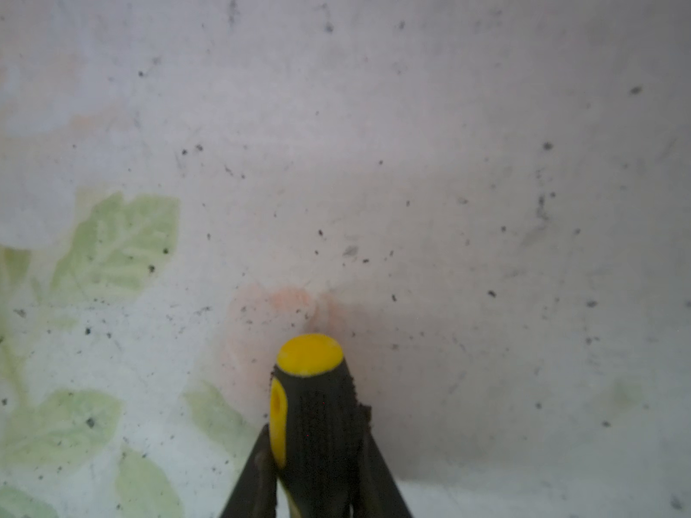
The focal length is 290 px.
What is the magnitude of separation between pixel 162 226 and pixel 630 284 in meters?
0.140

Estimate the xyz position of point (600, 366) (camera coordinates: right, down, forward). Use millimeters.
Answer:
(75, 30, 94)

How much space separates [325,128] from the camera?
8.5 cm

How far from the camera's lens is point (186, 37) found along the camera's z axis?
82mm

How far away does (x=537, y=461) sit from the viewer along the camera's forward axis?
0.321 ft

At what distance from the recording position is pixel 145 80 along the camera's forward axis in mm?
83

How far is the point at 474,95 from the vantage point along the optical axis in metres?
0.085

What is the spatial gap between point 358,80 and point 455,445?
0.110m

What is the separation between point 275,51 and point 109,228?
0.241 ft

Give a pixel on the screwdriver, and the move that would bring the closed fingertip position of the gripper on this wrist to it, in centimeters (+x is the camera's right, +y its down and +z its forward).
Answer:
(317, 404), offset (0.4, -2.1, -2.2)

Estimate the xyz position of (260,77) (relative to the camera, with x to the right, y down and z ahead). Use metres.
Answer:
(-0.025, -0.049, 0.083)

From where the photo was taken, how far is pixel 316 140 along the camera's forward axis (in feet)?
0.281

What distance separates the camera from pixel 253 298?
9.1 centimetres

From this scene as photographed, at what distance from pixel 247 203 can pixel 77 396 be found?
93 millimetres

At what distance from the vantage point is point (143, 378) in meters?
0.094
